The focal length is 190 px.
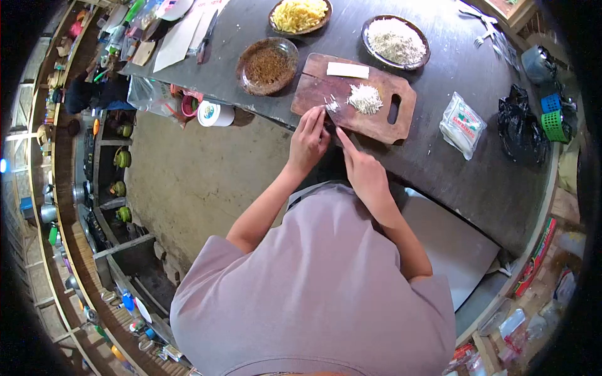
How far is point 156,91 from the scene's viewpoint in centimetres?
115.1

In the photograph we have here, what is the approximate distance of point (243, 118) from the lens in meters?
1.539

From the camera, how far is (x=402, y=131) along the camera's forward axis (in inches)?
15.66

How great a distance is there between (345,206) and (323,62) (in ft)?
1.188

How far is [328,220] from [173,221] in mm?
2273

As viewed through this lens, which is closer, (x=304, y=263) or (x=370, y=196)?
(x=304, y=263)

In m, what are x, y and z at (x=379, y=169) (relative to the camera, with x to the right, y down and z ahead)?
(0.165, -0.024, 0.369)

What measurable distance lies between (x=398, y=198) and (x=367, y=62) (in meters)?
0.416

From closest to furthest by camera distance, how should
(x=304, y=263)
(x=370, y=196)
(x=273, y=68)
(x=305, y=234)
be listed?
(x=304, y=263) → (x=305, y=234) → (x=370, y=196) → (x=273, y=68)

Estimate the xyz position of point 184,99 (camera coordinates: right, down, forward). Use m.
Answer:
(-1.004, -0.717, 1.369)

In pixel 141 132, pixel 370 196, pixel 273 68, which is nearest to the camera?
pixel 370 196

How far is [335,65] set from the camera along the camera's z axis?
0.413 metres

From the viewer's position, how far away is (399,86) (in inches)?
15.15

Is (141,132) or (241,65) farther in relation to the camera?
(141,132)

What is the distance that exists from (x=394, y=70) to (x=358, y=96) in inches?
5.01

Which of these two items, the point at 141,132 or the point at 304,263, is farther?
the point at 141,132

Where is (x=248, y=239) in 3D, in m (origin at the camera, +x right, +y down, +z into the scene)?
(-0.116, 0.134, 0.420)

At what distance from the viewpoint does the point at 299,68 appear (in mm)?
441

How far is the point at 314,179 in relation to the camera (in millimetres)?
607

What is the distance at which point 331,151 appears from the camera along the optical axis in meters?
0.603

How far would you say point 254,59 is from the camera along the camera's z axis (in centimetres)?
47.2

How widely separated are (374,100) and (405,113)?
0.083 m

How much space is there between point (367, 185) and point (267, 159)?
121.5cm
